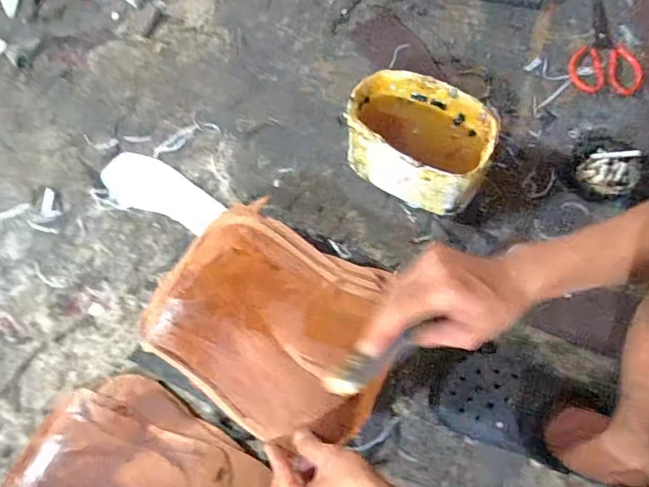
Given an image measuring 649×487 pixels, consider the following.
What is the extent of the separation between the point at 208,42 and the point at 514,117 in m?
0.544

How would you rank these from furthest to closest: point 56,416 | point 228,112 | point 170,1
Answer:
point 170,1 → point 228,112 → point 56,416

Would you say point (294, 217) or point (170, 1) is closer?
point (294, 217)

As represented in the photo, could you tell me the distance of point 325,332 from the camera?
1.680 feet

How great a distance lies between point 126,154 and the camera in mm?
766

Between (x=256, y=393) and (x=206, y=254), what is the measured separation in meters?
0.172

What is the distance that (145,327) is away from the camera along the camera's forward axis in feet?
1.802

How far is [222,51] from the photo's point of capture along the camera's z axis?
2.741 feet

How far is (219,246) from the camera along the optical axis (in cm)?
56.1

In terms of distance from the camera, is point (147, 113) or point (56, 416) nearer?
point (56, 416)

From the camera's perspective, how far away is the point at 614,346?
59.7 centimetres

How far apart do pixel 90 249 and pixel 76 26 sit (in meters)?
0.452

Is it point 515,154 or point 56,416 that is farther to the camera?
point 515,154

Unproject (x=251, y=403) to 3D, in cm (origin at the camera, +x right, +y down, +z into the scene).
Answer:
(-7.5, 16.6, 49.2)

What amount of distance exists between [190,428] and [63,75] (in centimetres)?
64.2

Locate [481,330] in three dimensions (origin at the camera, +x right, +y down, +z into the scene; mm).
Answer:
(131, 73, 386)

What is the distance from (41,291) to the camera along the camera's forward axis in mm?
692

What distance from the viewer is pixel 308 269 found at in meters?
0.546

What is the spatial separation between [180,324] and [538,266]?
14.82 inches

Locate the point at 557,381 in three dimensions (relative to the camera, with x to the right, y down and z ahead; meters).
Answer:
(0.290, 0.171, 0.571)

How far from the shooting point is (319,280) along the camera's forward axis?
1.771 feet

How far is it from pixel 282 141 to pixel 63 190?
1.140ft

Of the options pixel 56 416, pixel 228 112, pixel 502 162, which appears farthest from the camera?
pixel 228 112
